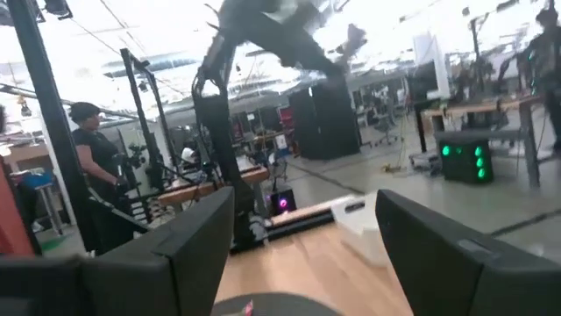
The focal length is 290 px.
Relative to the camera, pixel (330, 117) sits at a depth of 5.3 m.
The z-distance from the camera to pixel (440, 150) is 3.5 m.
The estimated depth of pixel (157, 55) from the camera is 4.7 m.
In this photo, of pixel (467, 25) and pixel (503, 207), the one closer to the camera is pixel (503, 207).
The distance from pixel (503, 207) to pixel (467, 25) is 2.9 m.
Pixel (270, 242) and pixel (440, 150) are 3.4 m apart.
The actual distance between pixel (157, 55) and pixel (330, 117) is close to 3.2 m.
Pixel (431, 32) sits 4.3 m from the camera.
